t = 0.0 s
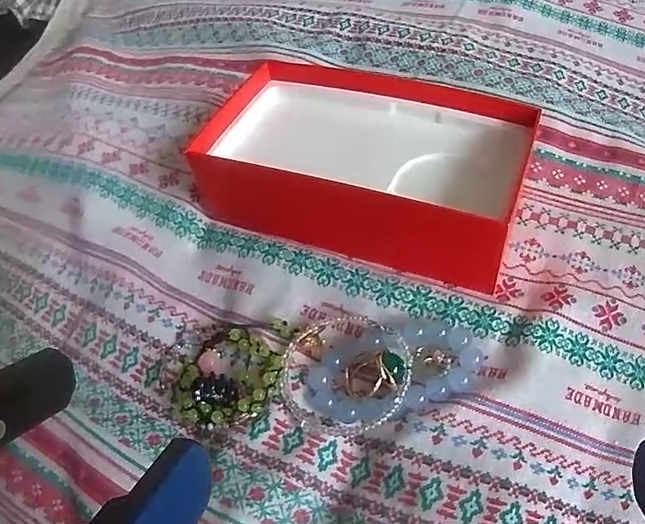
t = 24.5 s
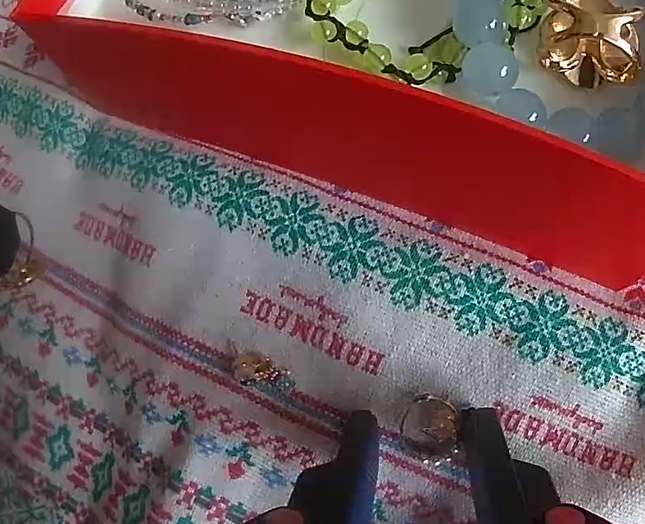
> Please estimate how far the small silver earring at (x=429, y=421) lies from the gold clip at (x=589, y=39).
~93 mm
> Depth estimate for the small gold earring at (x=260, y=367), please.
~127 mm
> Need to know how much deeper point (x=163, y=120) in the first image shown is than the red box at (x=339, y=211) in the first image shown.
~104 mm
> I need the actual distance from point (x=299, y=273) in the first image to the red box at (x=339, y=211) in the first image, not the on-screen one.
~44 mm
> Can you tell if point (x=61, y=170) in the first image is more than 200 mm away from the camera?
Yes
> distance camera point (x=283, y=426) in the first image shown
~223 mm
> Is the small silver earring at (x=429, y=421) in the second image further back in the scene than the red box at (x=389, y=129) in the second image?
Yes
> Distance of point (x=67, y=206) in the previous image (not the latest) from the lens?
~325 mm
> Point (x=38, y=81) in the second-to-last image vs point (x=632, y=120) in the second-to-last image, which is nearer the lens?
Point (x=632, y=120) in the second-to-last image
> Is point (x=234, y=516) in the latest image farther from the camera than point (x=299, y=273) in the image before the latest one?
No
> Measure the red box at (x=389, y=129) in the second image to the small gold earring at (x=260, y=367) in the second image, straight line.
~68 mm
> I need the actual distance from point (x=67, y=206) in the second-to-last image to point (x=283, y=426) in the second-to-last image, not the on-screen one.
~224 mm
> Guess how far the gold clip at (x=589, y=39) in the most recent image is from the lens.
~84 mm
